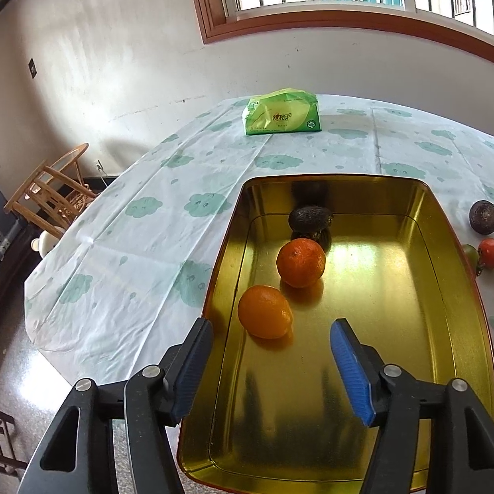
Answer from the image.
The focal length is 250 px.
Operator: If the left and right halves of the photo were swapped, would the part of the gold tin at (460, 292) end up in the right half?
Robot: no
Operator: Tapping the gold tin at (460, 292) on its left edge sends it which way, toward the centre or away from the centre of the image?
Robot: away from the centre
